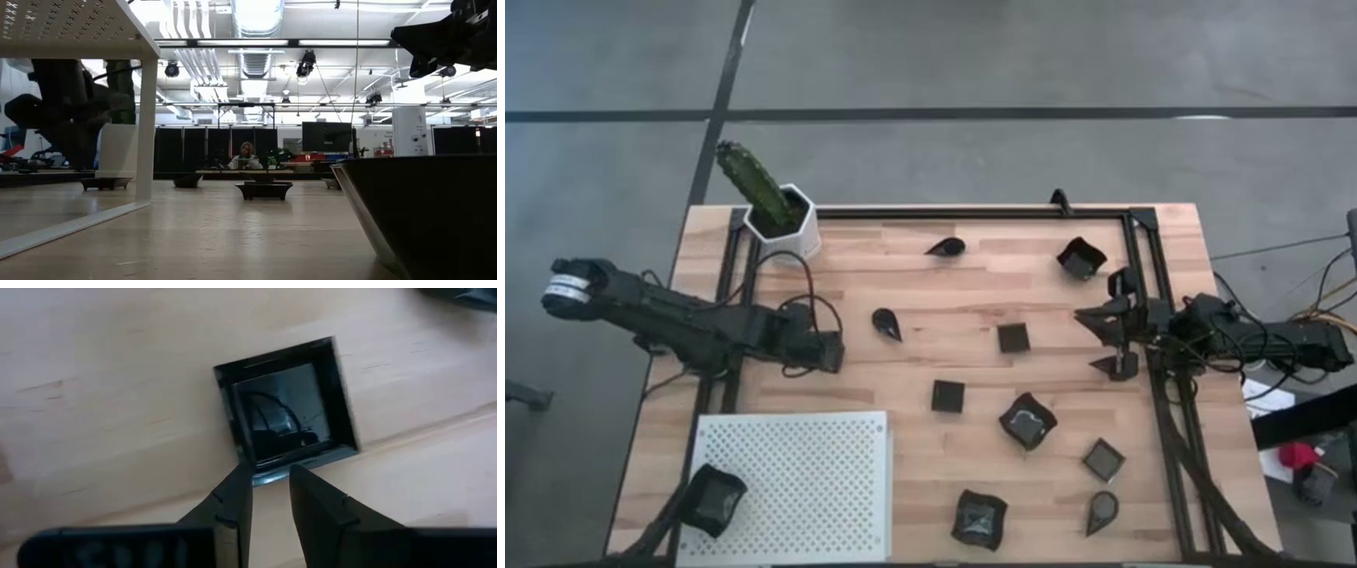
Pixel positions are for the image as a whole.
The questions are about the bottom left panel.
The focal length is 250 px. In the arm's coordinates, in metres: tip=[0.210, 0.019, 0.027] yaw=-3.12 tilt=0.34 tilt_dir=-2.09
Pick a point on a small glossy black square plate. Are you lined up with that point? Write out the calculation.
Small glossy black square plate: at (286, 409)
Where the gripper would land: (260, 463)
Offset right in the picture ≈ 0.016 m
Offset up in the picture ≈ 0.029 m
Picture right, in the arm's axes = (cos(yaw), sin(yaw)) = (cos(-3.12), sin(-3.12)) = (-1.000, -0.022)
Picture up, in the arm's axes = (-sin(yaw), cos(yaw)) = (0.022, -1.000)
Move = offset right × picture right + offset up × picture up = 0.016 × (-1.000, -0.022) + 0.029 × (0.022, -1.000) = (-0.015, -0.029) m
Target = tip + move = (0.210, 0.019) + (-0.015, -0.029) = (0.195, -0.010) m
Length of the move = √((-0.015)² + (-0.029)²) = 0.033 m
Lined up (within 0.02 m)? 0.033 ≥ 0.02, so no
